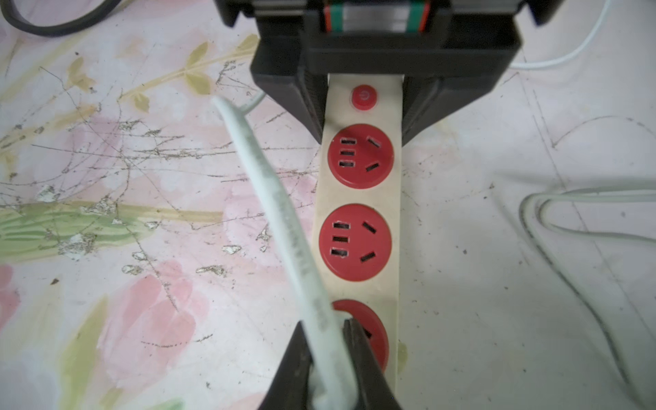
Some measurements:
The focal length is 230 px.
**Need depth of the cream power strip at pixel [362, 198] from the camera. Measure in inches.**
4.7

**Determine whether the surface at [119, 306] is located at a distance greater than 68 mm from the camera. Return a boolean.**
True

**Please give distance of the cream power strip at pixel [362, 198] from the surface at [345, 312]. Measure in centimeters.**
5.1

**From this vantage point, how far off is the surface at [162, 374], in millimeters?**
142

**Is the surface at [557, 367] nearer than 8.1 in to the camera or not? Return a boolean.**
True

